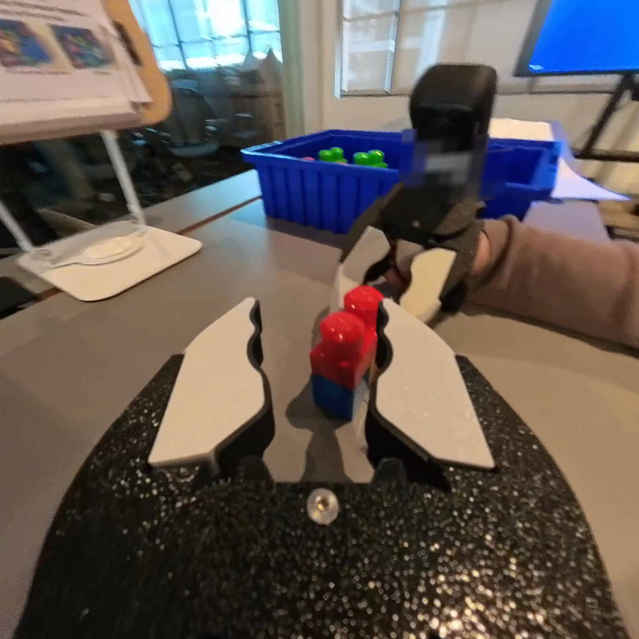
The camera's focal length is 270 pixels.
Q: How much farther away does the blue bin located at [328, 197] sit than the spot at [300, 341]?
A: The blue bin located at [328, 197] is 14.0 cm farther back.
Q: How much farther away does the blue block located at [333, 397] sit than the red brick located at [342, 352]?
A: The blue block located at [333, 397] is 2.8 cm farther back.
Q: How much farther away does the spot at [215, 72] sit than the spot at [471, 24]?
A: The spot at [215, 72] is 51.8 cm farther back.
